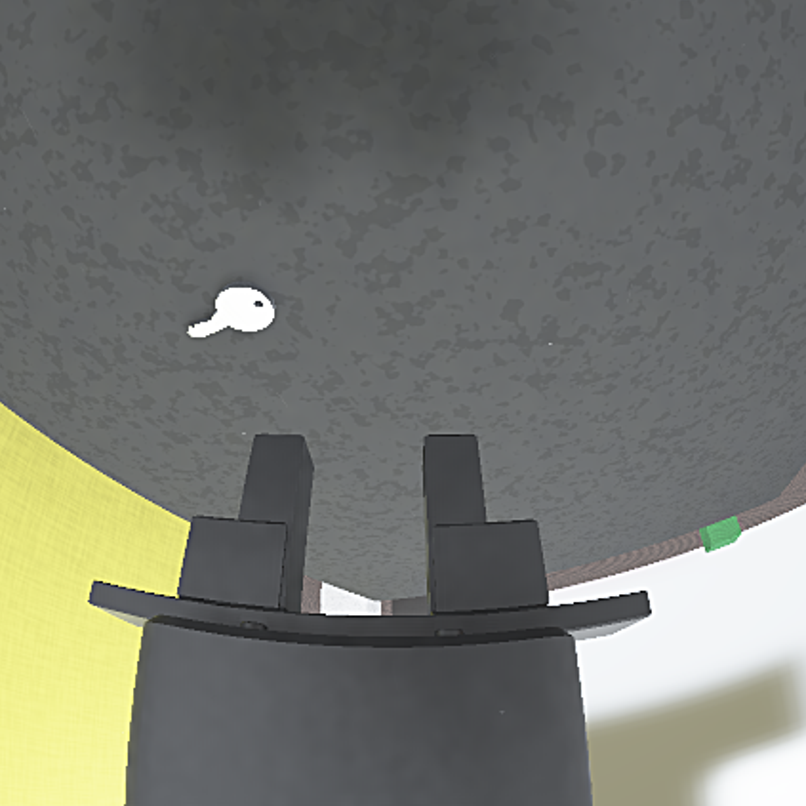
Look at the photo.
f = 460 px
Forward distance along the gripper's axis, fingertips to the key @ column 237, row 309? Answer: Approximately 6.6 centimeters.
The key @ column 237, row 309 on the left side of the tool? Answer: Yes.
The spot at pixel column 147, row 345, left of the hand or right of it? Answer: Left.
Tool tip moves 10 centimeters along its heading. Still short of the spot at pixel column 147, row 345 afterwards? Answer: No.
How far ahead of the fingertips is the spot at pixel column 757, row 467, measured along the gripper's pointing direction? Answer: Approximately 9.2 centimeters.
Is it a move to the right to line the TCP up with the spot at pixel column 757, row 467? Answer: Yes.
